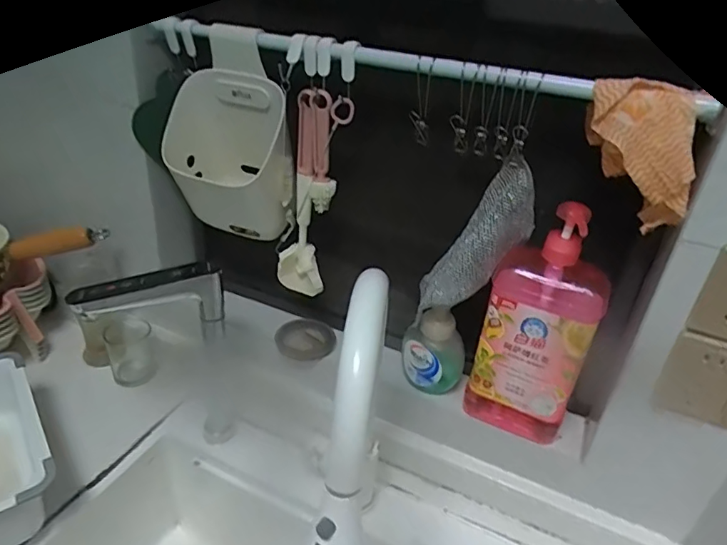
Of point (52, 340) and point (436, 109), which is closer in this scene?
point (436, 109)

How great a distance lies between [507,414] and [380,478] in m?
0.183

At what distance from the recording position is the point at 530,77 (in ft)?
1.611

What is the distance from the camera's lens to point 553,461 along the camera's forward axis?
0.685m

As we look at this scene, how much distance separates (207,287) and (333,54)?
0.291 meters

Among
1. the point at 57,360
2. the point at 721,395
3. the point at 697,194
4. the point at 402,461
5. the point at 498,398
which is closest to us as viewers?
the point at 697,194

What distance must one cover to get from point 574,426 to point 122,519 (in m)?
0.590

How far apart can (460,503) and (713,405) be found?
0.327 meters

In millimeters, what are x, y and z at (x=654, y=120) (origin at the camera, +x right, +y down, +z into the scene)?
(246, -129, 448)

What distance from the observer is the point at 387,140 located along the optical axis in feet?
1.897

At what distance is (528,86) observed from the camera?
0.489 meters

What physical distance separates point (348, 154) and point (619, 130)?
0.276m

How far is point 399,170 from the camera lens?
59.5 centimetres

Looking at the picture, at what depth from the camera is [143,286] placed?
60.2 centimetres

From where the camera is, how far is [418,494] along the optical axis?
68.3cm

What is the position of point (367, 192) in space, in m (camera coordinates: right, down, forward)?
(0.004, -0.094, 0.618)

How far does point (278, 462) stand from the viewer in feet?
2.494

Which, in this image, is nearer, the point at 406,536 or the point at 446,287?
the point at 446,287

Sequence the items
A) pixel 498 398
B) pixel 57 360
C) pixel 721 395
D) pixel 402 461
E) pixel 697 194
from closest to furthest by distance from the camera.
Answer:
1. pixel 697 194
2. pixel 721 395
3. pixel 498 398
4. pixel 402 461
5. pixel 57 360

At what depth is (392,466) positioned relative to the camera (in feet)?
2.332

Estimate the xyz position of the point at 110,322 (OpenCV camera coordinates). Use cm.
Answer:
(-37.6, 7.3, 78.6)

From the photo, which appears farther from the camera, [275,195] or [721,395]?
[275,195]

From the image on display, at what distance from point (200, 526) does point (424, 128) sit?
0.621 meters
